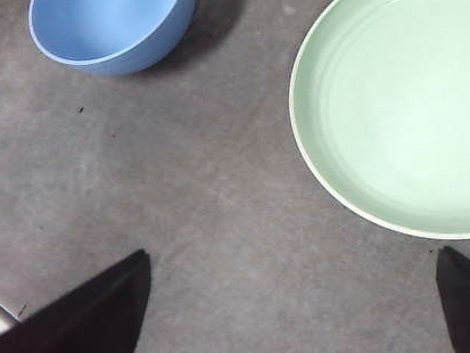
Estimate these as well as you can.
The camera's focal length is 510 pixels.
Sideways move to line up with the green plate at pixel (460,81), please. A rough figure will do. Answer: Right: 4 inches.
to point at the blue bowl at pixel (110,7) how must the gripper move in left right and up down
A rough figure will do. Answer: Left: 6 inches / up: 1 inch.
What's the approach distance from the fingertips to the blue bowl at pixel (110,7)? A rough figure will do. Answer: 14 inches.
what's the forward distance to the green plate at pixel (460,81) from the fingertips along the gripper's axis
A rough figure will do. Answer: 9 inches.
